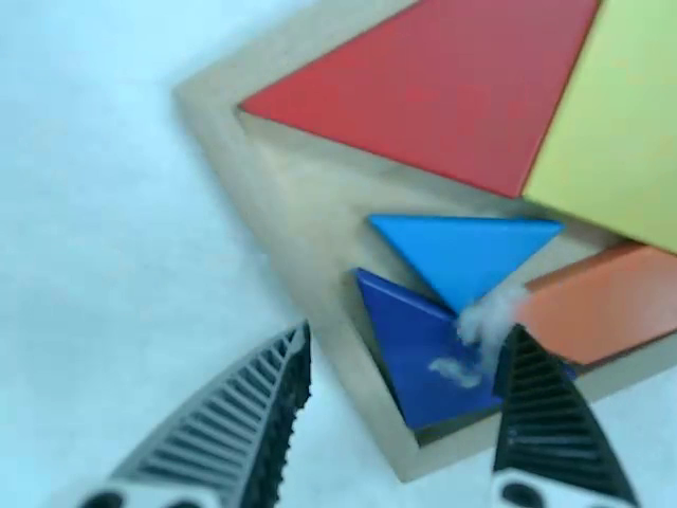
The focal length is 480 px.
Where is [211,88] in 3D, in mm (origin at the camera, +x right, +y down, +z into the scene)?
(-30, -40, 115)

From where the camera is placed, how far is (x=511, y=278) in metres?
0.132

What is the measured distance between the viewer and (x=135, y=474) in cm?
8.1

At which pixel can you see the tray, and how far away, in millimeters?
[287,202], 126 millimeters

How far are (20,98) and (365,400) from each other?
121mm

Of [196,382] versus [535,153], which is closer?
[535,153]

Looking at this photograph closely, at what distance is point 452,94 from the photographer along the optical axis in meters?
0.115

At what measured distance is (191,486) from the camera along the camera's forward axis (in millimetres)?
78

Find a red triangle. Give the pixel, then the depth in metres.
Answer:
(444,85), 0.114 metres

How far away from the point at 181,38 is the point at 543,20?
0.086 metres

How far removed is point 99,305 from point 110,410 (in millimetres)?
33

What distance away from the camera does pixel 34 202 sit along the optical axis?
5.01 inches

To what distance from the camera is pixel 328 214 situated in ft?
0.418

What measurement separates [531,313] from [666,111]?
0.060m

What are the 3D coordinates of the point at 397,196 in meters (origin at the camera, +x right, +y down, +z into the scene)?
(0.016, -0.015, 0.126)

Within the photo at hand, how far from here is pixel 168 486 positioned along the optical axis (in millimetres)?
76

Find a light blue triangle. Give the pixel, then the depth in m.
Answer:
(460, 249), 0.125 m

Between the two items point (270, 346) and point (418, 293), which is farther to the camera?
point (418, 293)

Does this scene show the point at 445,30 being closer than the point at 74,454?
Yes

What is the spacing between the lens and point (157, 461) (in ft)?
0.272
